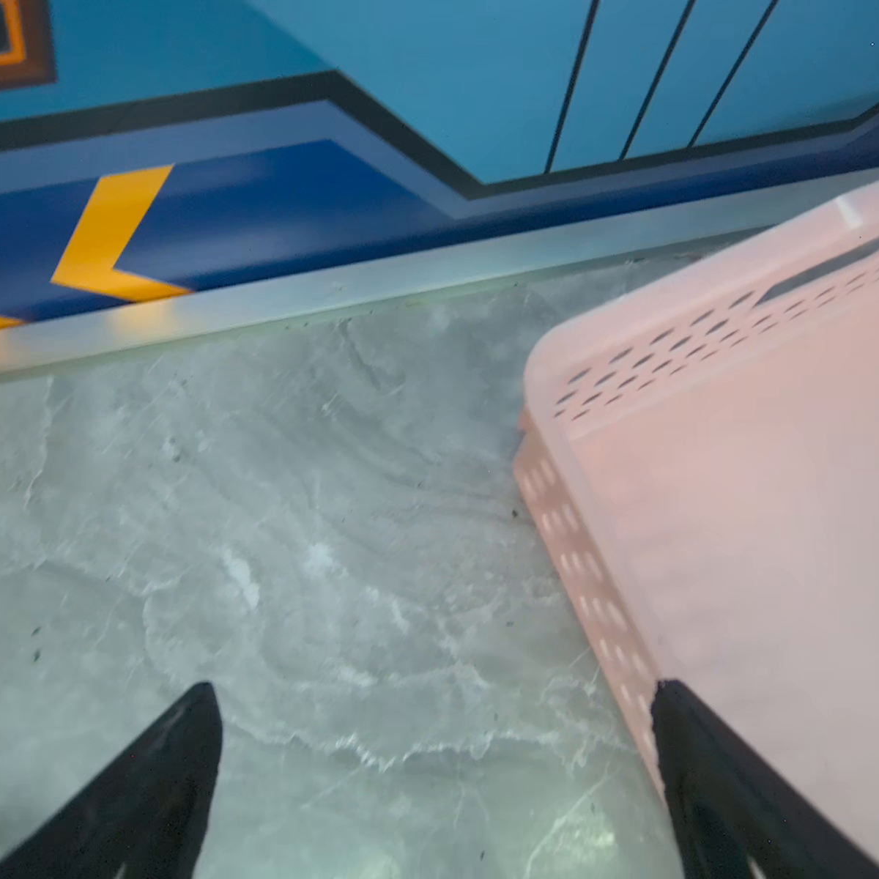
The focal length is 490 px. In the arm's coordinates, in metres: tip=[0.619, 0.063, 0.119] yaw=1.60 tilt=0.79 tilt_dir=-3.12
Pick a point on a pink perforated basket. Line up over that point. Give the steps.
Pink perforated basket: at (836, 462)
Going straight down, the gripper lands at: (436, 659)
Error right in the picture ≈ 0.169 m
Error up in the picture ≈ 0.074 m
Picture right, in the arm's axes = (cos(yaw), sin(yaw)) = (cos(1.60), sin(1.60)) = (-0.029, 1.000)
Picture up, in the arm's axes = (-sin(yaw), cos(yaw)) = (-1.000, -0.029)
Move = error right * picture right + error up * picture up = 0.169 * (-0.029, 1.000) + 0.074 * (-1.000, -0.029) = (-0.079, 0.167) m
Target = tip + move = (0.619, 0.063) + (-0.079, 0.167) = (0.540, 0.230) m
Length of the move = sqrt((-0.079)^2 + 0.167^2) = 0.185 m
Lined up to begin with (within 0.02 m)? 0.185 >= 0.02, so no
